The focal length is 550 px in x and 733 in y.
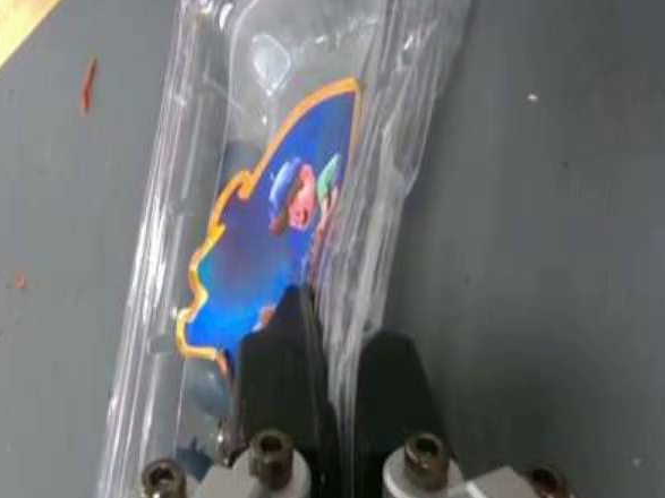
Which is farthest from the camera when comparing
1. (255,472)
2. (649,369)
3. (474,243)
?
(474,243)

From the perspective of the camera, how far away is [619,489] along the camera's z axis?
107mm

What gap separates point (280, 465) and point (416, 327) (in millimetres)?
63

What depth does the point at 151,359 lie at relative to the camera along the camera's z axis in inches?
7.11

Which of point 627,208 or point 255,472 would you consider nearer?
point 255,472

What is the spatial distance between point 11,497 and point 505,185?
0.712 feet

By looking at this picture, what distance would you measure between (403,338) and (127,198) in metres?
0.16

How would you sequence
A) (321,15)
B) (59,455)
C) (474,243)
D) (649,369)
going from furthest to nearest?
(59,455), (321,15), (474,243), (649,369)

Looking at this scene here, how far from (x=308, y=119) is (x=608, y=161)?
0.07m

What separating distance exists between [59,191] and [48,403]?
0.09 m

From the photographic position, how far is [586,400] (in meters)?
0.12

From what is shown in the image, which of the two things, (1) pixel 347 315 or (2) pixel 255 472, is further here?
(1) pixel 347 315

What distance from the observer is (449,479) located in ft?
0.30

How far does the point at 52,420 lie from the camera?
8.57 inches

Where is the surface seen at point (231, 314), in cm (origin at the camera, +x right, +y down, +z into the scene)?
(-2.7, 1.3, 14.6)

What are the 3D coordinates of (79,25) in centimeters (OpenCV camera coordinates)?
(-15.0, -10.0, 31.8)

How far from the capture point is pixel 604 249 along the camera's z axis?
0.12 metres

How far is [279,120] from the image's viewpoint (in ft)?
0.52

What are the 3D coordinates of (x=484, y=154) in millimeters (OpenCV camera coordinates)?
(37, -17, 144)

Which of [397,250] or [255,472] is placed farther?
[397,250]

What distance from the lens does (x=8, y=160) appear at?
1.070ft

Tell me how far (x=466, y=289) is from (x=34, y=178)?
25.8 centimetres

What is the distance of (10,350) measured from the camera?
255 mm
